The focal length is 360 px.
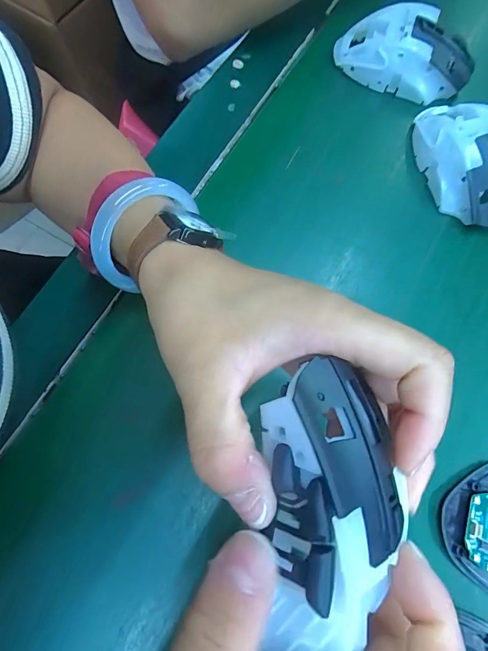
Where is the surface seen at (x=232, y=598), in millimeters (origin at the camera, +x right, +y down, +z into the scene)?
(-3, 77, 102)

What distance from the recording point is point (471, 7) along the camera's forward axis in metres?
0.421

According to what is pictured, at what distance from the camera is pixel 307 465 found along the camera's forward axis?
111 millimetres

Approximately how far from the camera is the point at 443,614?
0.112m

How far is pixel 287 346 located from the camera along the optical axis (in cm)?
12.9

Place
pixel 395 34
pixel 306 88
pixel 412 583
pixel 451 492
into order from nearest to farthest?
1. pixel 412 583
2. pixel 451 492
3. pixel 395 34
4. pixel 306 88

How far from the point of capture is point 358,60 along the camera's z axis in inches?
12.15

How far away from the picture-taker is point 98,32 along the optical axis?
705 mm

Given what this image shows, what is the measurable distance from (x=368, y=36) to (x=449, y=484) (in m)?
0.358

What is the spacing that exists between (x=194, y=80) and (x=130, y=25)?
3.99 inches

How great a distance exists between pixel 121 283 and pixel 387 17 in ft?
1.029

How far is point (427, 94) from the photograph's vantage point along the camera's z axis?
12.11 inches

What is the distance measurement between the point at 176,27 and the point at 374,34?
0.166 meters

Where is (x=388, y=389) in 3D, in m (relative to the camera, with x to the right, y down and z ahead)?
(0.057, 0.026, 0.143)

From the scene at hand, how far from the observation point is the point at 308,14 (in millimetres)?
354

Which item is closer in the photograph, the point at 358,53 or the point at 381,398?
the point at 381,398

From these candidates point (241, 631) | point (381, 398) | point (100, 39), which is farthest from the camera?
point (100, 39)

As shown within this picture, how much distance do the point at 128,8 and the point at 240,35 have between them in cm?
21.0

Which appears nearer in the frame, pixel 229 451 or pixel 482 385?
pixel 229 451

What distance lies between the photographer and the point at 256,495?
11.3 cm

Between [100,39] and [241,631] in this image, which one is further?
[100,39]

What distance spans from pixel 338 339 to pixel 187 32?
1.014ft

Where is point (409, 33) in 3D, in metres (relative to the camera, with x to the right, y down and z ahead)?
(0.134, -0.236, 0.289)
